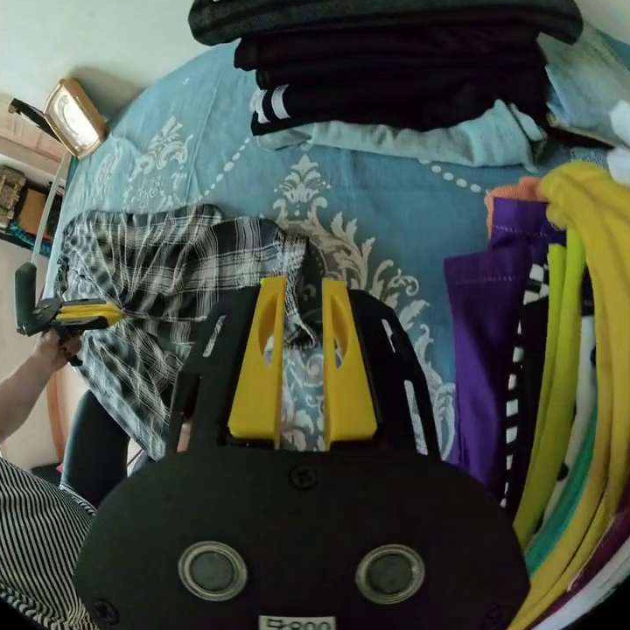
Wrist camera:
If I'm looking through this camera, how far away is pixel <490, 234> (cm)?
About 16.0 centimeters.
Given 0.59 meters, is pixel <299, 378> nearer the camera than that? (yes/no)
yes
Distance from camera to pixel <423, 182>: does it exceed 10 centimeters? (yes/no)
yes
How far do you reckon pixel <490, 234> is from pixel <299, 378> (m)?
Close to 0.217 meters.
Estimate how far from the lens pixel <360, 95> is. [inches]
About 6.7 inches.
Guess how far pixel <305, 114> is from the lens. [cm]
It's 19.8 centimeters away.
